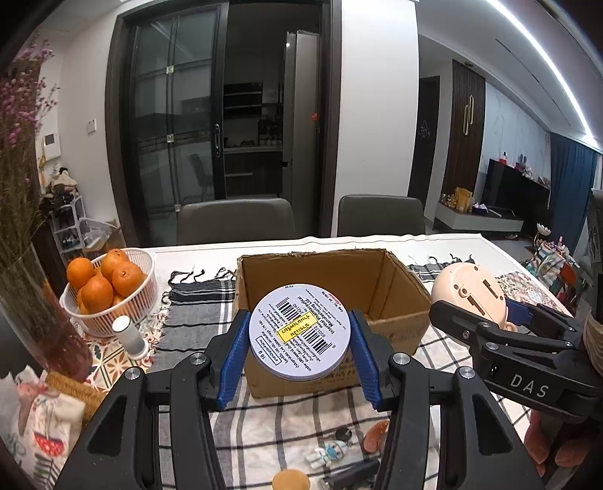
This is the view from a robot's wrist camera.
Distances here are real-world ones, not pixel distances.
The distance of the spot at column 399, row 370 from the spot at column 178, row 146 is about 64.3 inches.
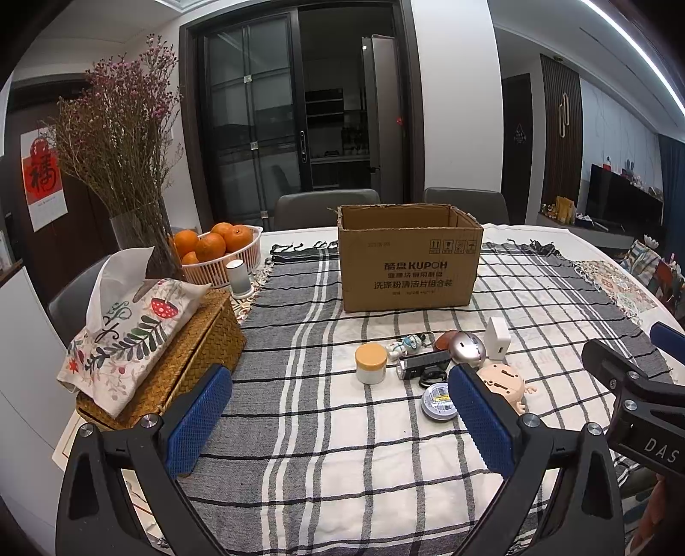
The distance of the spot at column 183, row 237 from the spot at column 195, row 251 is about 4.7 inches.
